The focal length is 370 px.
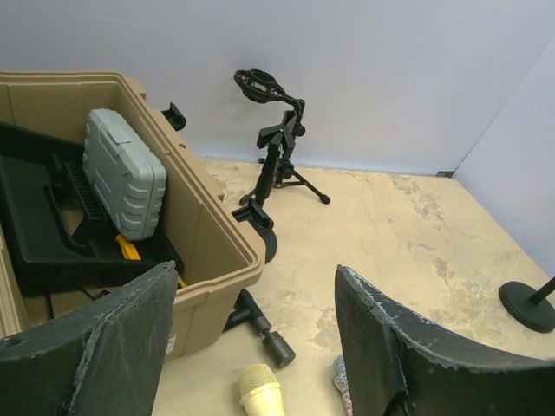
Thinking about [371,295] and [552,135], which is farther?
[552,135]

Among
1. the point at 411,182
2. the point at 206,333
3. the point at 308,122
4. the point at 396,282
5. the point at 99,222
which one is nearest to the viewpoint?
the point at 206,333

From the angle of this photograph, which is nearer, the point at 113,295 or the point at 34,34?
the point at 113,295

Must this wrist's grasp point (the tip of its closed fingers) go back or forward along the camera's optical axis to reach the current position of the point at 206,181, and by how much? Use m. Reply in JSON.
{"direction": "forward", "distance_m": 0.312}

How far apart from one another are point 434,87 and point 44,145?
0.802 m

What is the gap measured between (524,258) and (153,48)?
90.1 centimetres

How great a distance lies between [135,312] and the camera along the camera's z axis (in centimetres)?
10.1

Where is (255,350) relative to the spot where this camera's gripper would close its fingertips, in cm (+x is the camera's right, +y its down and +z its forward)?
(-2.1, 16.6, 34.9)

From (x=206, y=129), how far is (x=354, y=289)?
2.364 feet

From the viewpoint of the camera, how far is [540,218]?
86.9 centimetres

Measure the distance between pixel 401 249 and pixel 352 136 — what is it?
12.05 inches

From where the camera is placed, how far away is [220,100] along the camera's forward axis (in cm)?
75.0

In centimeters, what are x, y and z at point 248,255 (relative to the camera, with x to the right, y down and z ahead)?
(-3.1, 5.0, 39.2)

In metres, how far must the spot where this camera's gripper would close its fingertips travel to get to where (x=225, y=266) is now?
0.288

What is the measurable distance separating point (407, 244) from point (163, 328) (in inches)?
28.06

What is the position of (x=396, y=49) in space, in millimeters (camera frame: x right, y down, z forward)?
(248, -329, 776)

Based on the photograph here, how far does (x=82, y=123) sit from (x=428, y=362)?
25.71 inches

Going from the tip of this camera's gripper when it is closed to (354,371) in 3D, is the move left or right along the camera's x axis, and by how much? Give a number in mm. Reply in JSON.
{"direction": "right", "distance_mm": 31}

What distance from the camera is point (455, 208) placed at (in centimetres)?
93.8

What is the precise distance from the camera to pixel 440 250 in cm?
78.7

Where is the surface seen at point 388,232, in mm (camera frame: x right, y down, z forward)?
(231, 52, 781)

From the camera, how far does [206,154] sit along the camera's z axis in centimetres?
80.9

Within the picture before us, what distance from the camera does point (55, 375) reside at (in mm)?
63

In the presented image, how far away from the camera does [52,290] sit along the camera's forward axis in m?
0.450

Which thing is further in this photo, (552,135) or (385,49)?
(552,135)

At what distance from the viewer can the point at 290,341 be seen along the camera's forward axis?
0.521m

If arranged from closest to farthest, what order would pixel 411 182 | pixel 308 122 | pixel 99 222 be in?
1. pixel 99 222
2. pixel 308 122
3. pixel 411 182
